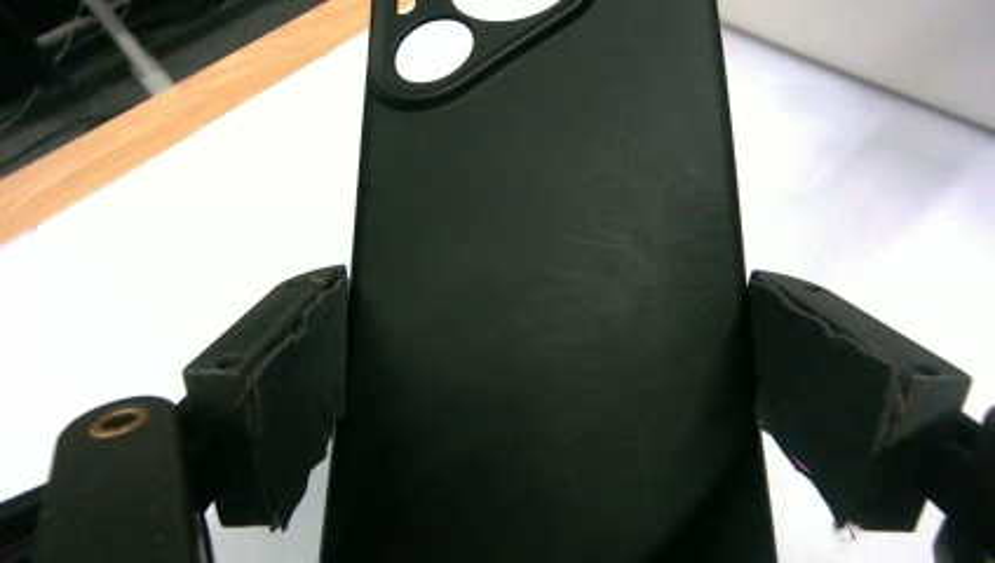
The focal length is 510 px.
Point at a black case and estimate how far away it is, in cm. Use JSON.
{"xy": [547, 439], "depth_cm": 7.9}
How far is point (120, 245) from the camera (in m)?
0.27
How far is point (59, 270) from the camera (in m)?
0.27
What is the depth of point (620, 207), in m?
0.09
